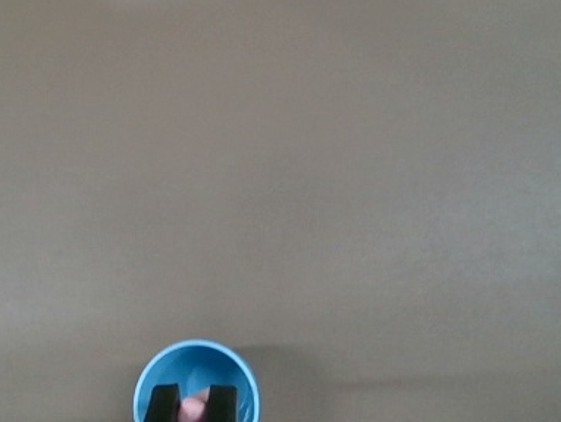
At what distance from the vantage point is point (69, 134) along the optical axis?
0.492 meters

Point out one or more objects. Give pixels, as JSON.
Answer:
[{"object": "chopstick", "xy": [194, 410]}]

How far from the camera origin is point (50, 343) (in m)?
0.456

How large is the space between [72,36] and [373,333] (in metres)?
0.374

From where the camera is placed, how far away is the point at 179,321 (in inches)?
17.96

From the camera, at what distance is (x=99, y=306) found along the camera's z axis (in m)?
0.461

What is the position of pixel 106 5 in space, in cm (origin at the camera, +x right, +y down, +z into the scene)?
(-16.2, -19.2, 51.5)

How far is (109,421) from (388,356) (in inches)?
8.89

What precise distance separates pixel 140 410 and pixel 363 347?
18.1 cm

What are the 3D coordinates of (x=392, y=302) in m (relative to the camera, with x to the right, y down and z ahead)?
(0.087, 0.071, 0.455)

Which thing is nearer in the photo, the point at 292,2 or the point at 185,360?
the point at 185,360

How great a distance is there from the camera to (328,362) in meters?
0.447

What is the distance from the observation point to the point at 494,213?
18.34 inches

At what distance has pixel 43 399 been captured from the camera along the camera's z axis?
44.7cm

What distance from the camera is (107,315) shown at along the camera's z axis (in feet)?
1.506

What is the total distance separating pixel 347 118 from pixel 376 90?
35mm

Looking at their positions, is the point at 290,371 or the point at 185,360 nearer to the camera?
the point at 185,360

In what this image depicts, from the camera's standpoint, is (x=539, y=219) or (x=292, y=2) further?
(x=292, y=2)
